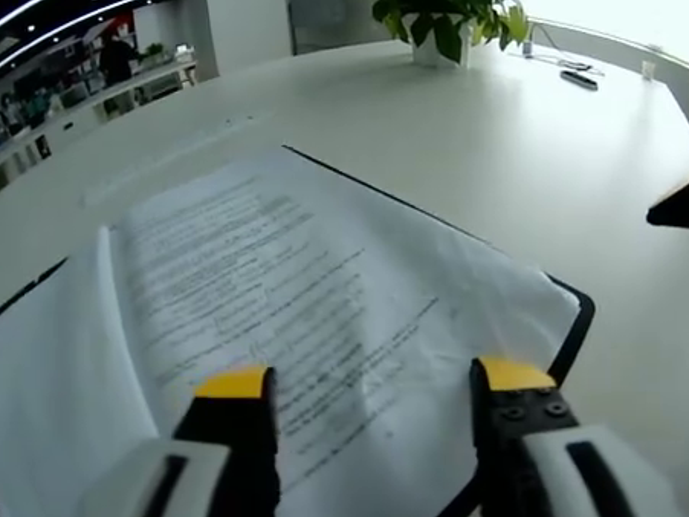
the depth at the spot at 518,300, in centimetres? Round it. The distance from the camera to the spot at 518,300 is 13 centimetres.
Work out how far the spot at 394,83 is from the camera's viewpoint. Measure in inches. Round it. The spot at 394,83 sits 20 inches from the camera.
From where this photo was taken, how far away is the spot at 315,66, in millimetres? The spot at 315,66 lies at roughly 720 millimetres from the camera.
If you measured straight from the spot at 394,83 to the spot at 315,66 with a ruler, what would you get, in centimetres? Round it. Taking depth into account, the spot at 394,83 and the spot at 315,66 are 33 centimetres apart.
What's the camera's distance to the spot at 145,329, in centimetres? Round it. The estimated depth of the spot at 145,329 from the camera is 15 centimetres.
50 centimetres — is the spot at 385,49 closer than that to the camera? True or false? False.
